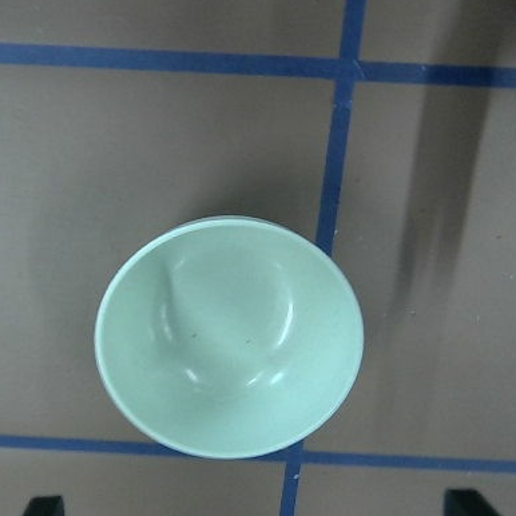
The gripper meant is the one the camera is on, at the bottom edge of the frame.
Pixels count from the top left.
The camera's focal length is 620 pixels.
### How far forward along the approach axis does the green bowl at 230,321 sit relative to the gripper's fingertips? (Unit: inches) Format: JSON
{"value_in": 7}

